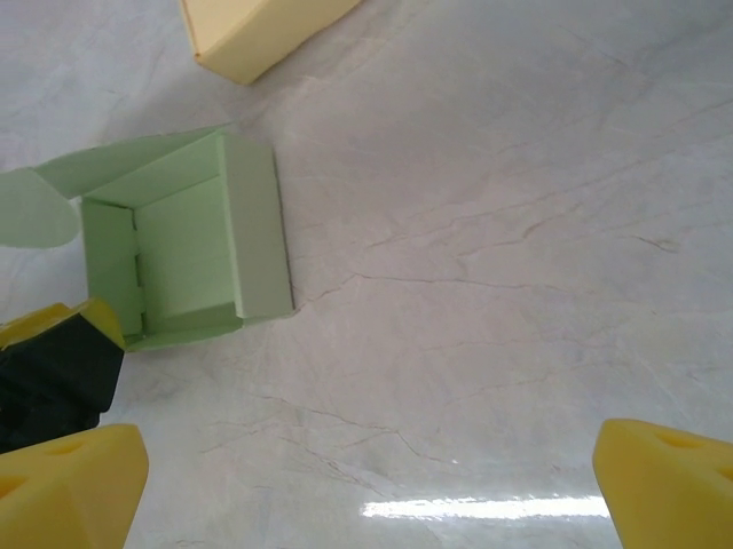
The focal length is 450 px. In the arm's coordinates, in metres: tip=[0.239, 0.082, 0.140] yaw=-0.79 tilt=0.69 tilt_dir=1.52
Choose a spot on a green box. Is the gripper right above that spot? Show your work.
Green box: at (183, 246)
Where the gripper would land: (506, 357)
Error right in the picture ≈ -0.222 m
Error up in the picture ≈ 0.064 m
Picture right, in the arm's axes = (cos(yaw), sin(yaw)) = (cos(-0.79), sin(-0.79)) = (0.704, -0.710)
Picture up, in the arm's axes = (-sin(yaw), cos(yaw)) = (0.710, 0.704)
Move = error right * picture right + error up * picture up = -0.222 * (0.704, -0.710) + 0.064 * (0.710, 0.704) = (-0.111, 0.203) m
New position = tip + move = (0.239, 0.082) + (-0.111, 0.203) = (0.128, 0.285) m
Distance to move = sqrt((-0.111)^2 + 0.203^2) = 0.231 m
Lined up (within 0.02 m)? 0.231 >= 0.02, so no
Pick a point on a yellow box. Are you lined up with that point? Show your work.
Yellow box: at (252, 34)
Where the gripper would land: (506, 357)
Error right in the picture ≈ -0.123 m
Error up in the picture ≈ 0.171 m
Picture right, in the arm's axes = (cos(yaw), sin(yaw)) = (cos(-0.79), sin(-0.79)) = (0.704, -0.710)
Picture up, in the arm's axes = (-sin(yaw), cos(yaw)) = (0.710, 0.704)
Move = error right * picture right + error up * picture up = -0.123 * (0.704, -0.710) + 0.171 * (0.710, 0.704) = (0.035, 0.208) m
New position = tip + move = (0.239, 0.082) + (0.035, 0.208) = (0.274, 0.290) m
Distance to move = sqrt(0.035^2 + 0.208^2) = 0.211 m
Lined up (within 0.02 m)? 0.211 >= 0.02, so no
